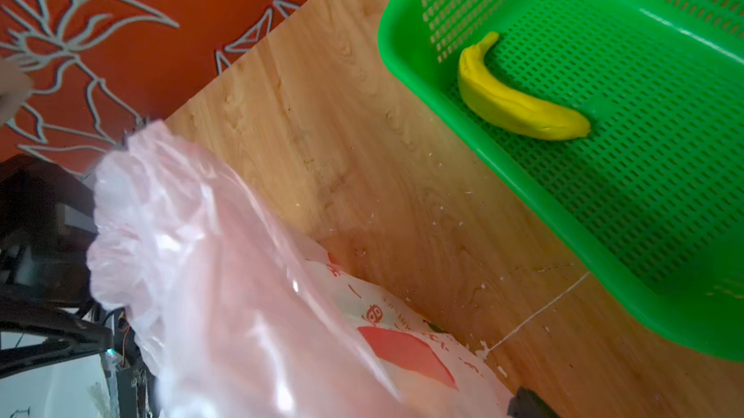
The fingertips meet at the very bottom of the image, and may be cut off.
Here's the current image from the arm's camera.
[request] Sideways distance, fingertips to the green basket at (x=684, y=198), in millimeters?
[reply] To be in line with the green basket at (x=684, y=198), the fingertips should slide 245 millimeters right.
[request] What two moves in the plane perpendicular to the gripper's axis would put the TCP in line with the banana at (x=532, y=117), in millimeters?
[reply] The sideways and vertical offset from the gripper's axis to the banana at (x=532, y=117) is 136 millimeters right and 54 millimeters up.
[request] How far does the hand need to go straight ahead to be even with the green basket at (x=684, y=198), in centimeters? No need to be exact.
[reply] Moving straight along its axis, the tool tip reaches the level of the green basket at (x=684, y=198) after 17 centimeters.
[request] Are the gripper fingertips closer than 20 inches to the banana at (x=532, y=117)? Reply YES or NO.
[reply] YES
